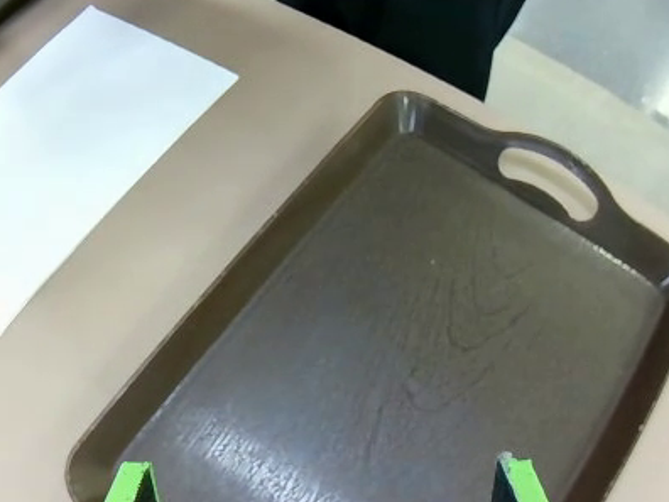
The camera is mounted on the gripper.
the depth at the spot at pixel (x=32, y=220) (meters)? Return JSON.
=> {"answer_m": 0.452}
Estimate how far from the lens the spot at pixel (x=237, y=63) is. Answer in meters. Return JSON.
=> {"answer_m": 0.520}
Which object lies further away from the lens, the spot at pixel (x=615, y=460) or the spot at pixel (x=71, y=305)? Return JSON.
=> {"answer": "spot at pixel (x=71, y=305)"}
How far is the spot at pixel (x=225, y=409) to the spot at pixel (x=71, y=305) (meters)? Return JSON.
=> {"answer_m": 0.143}
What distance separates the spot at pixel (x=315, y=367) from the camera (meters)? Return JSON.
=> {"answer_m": 0.391}
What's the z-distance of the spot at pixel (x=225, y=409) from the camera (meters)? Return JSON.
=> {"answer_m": 0.379}
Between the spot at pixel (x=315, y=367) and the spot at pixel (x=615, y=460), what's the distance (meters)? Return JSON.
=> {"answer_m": 0.205}
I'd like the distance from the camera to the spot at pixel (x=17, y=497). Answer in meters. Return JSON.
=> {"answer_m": 0.353}
